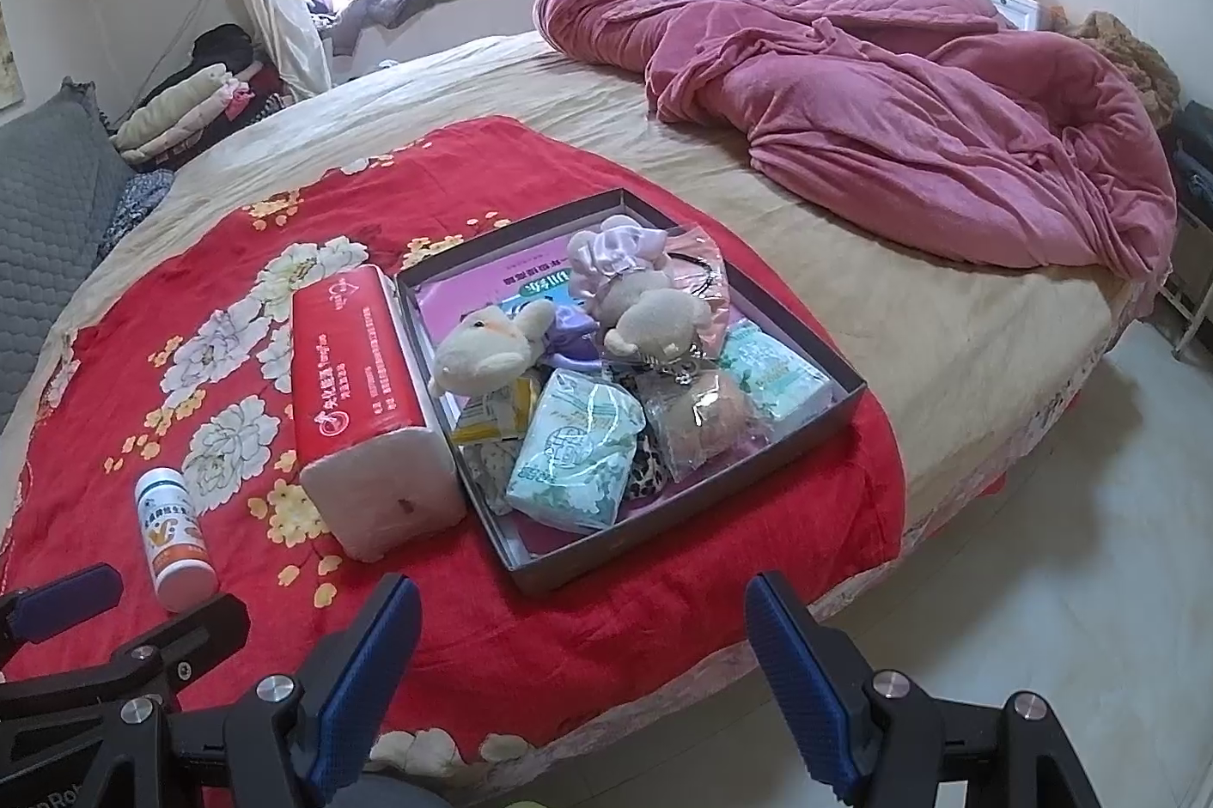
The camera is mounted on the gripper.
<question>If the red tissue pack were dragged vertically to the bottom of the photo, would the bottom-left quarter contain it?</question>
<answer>Yes.</answer>
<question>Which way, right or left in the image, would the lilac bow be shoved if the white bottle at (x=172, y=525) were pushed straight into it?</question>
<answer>Right.</answer>
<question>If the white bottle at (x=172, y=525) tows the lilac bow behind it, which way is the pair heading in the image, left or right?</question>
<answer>Left.</answer>
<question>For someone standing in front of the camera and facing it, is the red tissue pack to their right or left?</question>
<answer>Right.</answer>
